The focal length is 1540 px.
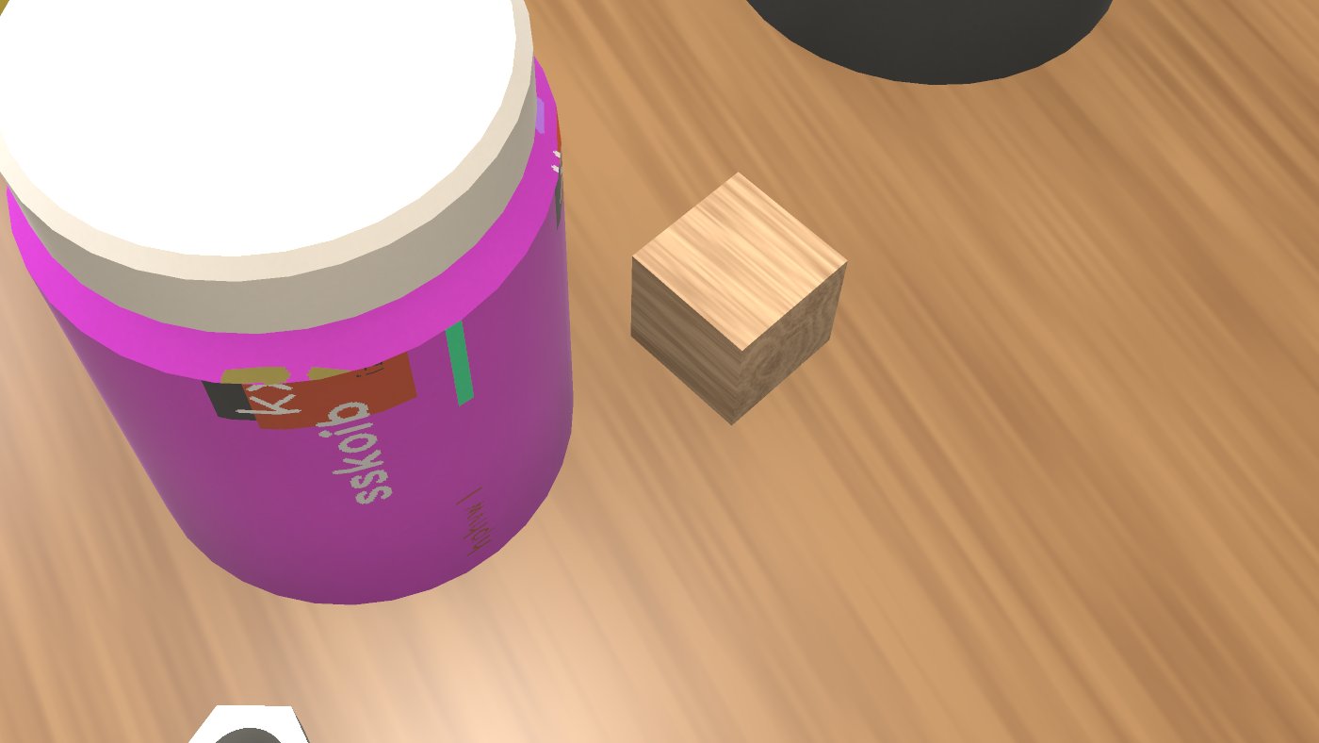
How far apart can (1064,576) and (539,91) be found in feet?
0.40

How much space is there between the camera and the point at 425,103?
181mm

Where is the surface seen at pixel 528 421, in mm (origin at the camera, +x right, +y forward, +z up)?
(-19, 228, -7)

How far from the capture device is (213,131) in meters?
0.18

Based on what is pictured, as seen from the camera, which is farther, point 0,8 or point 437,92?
point 0,8

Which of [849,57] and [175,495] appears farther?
[849,57]

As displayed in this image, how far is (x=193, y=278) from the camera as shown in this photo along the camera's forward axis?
170 mm

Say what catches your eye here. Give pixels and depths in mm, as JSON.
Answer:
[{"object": "jar", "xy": [305, 269], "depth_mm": 171}]

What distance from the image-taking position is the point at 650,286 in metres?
0.26

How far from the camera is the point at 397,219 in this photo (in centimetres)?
17.3

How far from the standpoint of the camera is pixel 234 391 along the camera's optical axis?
18.6 cm

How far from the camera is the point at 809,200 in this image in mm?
295

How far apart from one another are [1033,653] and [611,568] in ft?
0.23

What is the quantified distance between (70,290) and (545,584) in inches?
3.79

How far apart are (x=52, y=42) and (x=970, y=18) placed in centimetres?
17.4

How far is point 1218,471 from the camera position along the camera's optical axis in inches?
10.55

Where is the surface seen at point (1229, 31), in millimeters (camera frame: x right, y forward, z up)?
(118, 320, 70)

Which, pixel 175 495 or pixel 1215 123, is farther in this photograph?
pixel 1215 123
